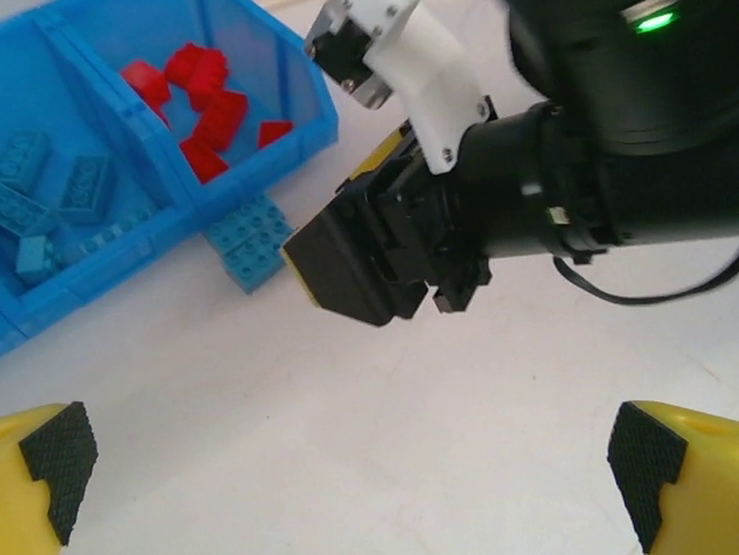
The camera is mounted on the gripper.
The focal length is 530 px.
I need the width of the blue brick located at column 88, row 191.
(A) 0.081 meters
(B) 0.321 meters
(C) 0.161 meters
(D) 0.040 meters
D

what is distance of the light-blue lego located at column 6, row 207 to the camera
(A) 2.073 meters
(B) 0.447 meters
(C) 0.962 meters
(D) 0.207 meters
B

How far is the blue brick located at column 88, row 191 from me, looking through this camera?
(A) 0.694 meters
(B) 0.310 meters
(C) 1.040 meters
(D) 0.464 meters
D

